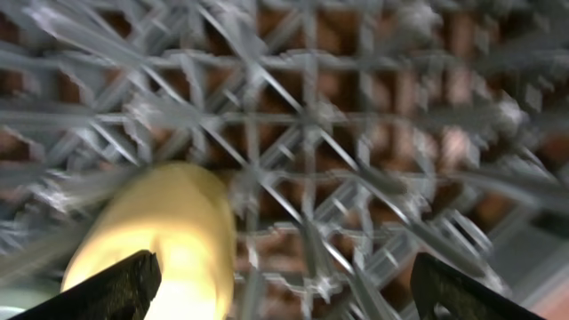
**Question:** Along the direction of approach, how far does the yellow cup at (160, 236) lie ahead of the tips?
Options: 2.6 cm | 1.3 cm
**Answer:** 2.6 cm

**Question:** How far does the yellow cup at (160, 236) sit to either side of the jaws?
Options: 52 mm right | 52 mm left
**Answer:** 52 mm left

